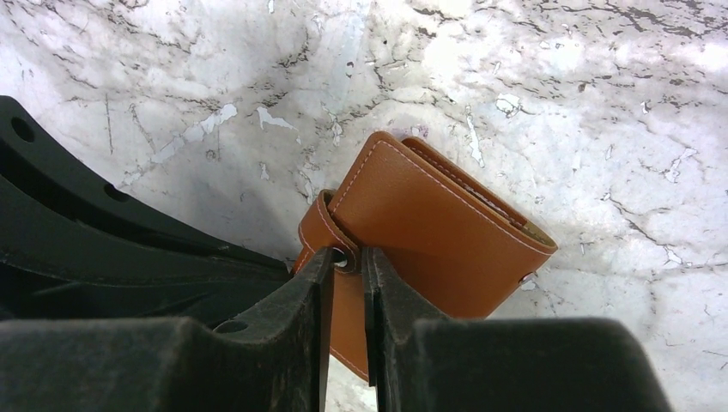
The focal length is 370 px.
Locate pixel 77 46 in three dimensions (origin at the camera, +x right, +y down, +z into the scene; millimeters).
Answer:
(-145, -81, 185)

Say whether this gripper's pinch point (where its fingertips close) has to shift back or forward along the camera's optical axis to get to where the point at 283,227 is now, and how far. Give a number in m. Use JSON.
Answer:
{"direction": "forward", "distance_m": 0.034}

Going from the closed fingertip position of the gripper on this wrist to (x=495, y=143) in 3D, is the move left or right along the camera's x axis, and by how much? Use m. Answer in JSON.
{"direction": "right", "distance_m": 0.055}

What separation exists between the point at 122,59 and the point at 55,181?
9.6 centimetres

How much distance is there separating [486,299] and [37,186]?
15.0 cm

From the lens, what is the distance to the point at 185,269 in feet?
0.43

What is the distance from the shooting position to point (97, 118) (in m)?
0.20

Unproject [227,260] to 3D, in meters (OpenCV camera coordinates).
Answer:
(-0.057, 0.021, 0.152)

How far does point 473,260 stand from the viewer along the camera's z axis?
5.28 inches

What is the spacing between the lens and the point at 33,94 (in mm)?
206

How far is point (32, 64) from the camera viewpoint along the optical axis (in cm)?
19.9

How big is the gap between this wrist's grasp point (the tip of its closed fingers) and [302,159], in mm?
49

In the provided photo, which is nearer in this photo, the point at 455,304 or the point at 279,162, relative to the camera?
the point at 455,304

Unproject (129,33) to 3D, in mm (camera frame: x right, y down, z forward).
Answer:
(-111, -82, 172)

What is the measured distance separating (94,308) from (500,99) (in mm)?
157

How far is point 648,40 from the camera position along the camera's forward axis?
0.11 meters

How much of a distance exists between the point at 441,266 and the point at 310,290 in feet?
0.20

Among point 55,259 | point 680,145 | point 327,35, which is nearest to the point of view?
point 55,259

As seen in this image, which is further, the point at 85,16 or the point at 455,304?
the point at 85,16

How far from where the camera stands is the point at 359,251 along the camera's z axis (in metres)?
0.15

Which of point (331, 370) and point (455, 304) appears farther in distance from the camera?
point (331, 370)

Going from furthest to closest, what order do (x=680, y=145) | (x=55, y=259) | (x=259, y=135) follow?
1. (x=259, y=135)
2. (x=680, y=145)
3. (x=55, y=259)

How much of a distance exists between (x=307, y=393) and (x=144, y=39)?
17.6 cm

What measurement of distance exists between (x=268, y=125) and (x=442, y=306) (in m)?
0.11

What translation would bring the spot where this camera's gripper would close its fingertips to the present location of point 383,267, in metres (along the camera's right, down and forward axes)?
(0.012, 0.000, -0.033)

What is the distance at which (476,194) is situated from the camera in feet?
0.47

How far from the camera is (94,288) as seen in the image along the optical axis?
0.12 meters
